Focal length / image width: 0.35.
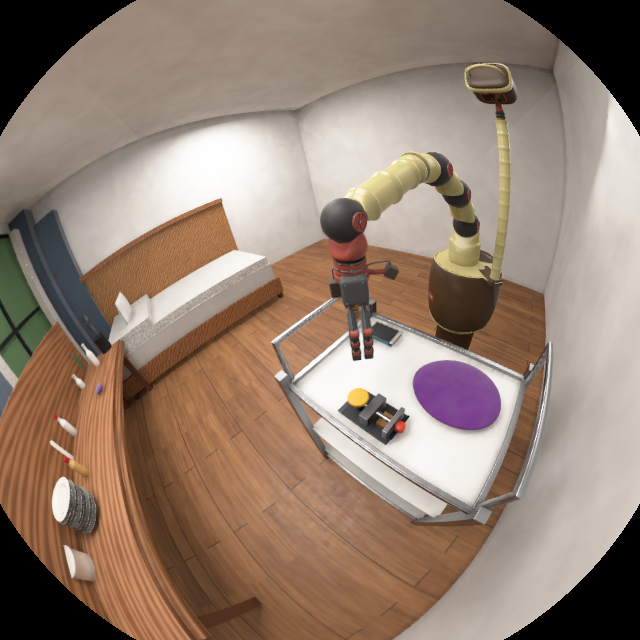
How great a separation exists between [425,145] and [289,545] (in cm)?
420.9

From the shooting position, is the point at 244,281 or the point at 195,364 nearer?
the point at 195,364

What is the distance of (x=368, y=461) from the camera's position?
78.8 cm

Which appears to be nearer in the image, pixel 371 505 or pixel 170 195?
pixel 371 505

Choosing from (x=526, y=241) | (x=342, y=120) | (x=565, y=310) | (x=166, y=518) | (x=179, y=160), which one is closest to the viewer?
(x=166, y=518)

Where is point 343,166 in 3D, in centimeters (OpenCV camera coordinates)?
(41.3, -269.9, 325.5)

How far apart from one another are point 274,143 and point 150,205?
94.79 inches

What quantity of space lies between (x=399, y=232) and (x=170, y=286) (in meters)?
3.71

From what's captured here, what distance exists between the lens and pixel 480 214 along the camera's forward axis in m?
2.17

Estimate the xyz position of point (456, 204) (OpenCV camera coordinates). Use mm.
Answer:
(496, -420, 626)

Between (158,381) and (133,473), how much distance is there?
46.52 inches

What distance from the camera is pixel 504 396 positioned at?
0.52 meters

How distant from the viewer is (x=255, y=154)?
2.99 metres

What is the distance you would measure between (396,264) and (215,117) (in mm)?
3825

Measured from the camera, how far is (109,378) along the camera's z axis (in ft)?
3.90

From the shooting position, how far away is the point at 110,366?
1316 millimetres

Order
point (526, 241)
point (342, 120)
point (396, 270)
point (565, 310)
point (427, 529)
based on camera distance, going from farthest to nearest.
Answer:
point (342, 120) → point (526, 241) → point (565, 310) → point (427, 529) → point (396, 270)

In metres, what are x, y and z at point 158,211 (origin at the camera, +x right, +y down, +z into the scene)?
(-2.348, -1.578, 2.365)

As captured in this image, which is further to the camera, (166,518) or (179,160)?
(179,160)

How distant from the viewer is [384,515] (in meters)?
0.89

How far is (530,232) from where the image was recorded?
5.673 feet

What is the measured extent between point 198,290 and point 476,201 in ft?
12.02

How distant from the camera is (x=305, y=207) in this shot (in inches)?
162.91
